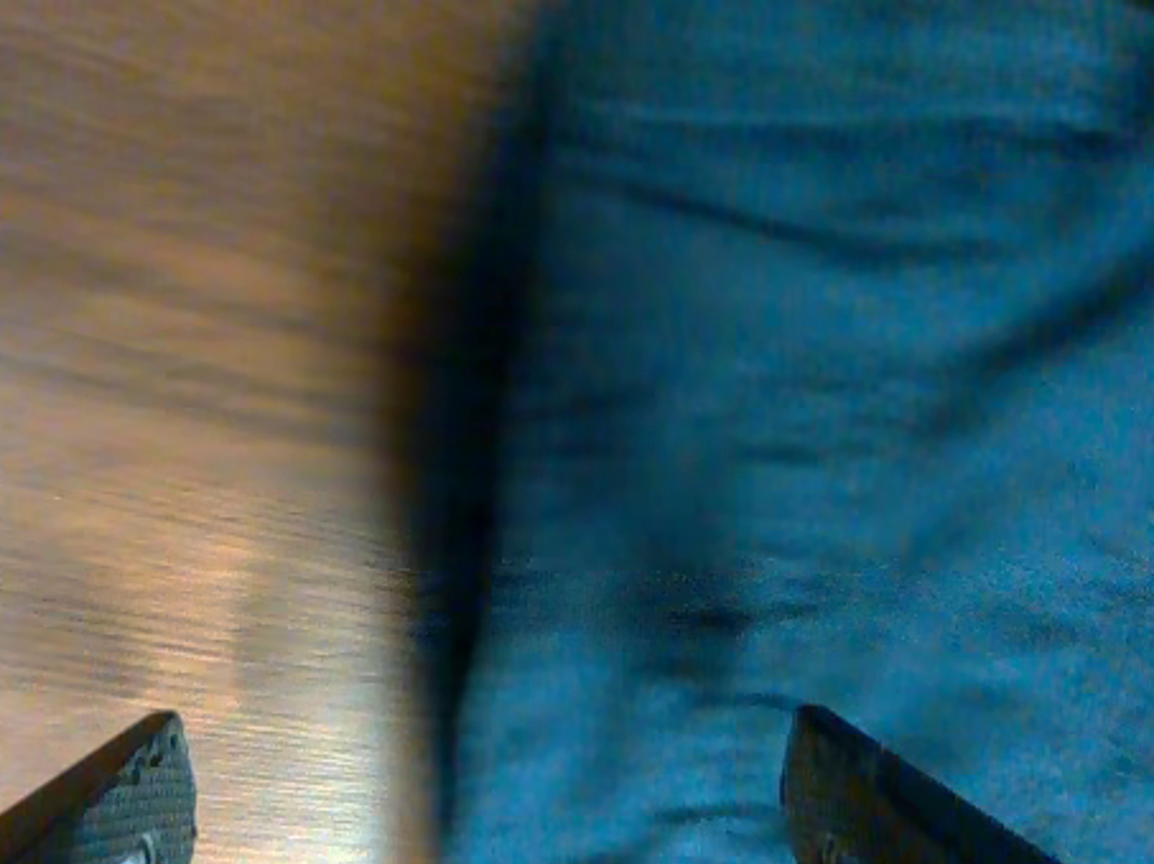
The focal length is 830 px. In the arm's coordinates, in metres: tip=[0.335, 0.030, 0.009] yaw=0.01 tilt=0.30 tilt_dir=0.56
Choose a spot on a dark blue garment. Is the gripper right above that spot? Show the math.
Dark blue garment: at (880, 358)
Spot straight below the gripper: (443, 642)
Error right in the picture ≈ 0.066 m
Error up in the picture ≈ 0.039 m
Picture right, in the arm's axes = (cos(yaw), sin(yaw)) = (cos(0.01), sin(0.01)) = (1.000, 0.010)
Picture up, in the arm's axes = (-sin(yaw), cos(yaw)) = (-0.010, 1.000)
Move = error right * picture right + error up * picture up = 0.066 * (1.000, 0.010) + 0.039 * (-0.010, 1.000) = (0.066, 0.040) m
Target = tip + move = (0.335, 0.030) + (0.066, 0.040) = (0.401, 0.070) m
Length of the move = sqrt(0.066^2 + 0.040^2) = 0.077 m
Lined up (within 0.02 m)? 0.077 >= 0.02, so no
